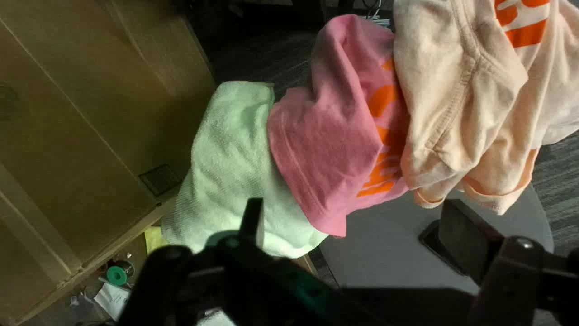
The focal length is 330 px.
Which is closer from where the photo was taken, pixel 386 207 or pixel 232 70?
pixel 386 207

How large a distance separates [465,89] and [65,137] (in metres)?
0.454

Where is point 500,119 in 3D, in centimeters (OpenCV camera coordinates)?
(14.2, -3.0, 22.4)

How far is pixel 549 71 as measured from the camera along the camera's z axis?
0.693 ft

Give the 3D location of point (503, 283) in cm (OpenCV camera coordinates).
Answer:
(5.6, 3.1, 8.7)

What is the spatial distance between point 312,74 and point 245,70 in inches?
43.97

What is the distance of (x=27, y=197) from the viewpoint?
1.497 feet

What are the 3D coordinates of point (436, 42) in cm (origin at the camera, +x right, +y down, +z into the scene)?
(10.0, -8.4, 22.9)

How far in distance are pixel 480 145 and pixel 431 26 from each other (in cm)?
9.0

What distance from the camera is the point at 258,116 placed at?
1.000 ft

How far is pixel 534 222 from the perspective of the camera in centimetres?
77.2

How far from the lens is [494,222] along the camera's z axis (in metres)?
0.785

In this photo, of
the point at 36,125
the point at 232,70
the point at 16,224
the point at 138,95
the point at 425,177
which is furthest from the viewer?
the point at 232,70

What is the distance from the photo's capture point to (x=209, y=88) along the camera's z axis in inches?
25.59

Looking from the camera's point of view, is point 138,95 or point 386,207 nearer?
point 138,95

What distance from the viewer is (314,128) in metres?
0.265

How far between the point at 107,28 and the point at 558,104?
2.206ft

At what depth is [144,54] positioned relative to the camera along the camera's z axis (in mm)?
651

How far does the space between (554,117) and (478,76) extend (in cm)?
6.3

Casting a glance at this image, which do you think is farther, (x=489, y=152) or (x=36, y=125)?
(x=36, y=125)

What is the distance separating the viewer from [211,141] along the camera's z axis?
0.308 m

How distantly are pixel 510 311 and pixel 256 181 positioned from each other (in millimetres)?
232

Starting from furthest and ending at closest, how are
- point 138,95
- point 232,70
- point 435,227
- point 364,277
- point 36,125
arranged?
1. point 232,70
2. point 364,277
3. point 435,227
4. point 138,95
5. point 36,125
